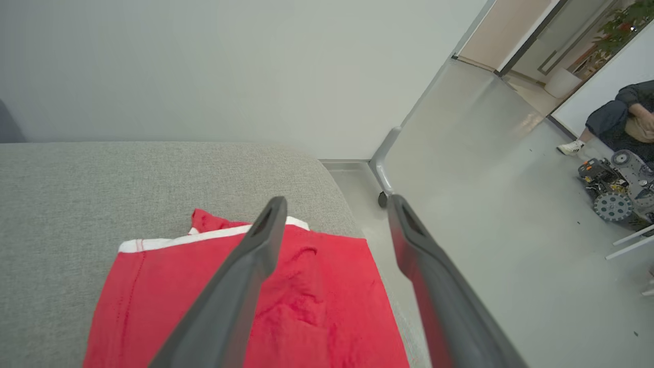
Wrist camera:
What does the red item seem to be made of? Fabric
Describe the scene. A gripper's two dark fingers reach over a red piece of fabric with a white edge, lying on a grey surface. Behind it is a plain pale panel. To the right is a smooth grey floor with a partly visible person, a wheeled machine and, farther back, a green plant.
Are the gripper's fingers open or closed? The gripper's fingers are open, with a gap between them.
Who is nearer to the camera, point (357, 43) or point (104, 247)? point (104, 247)
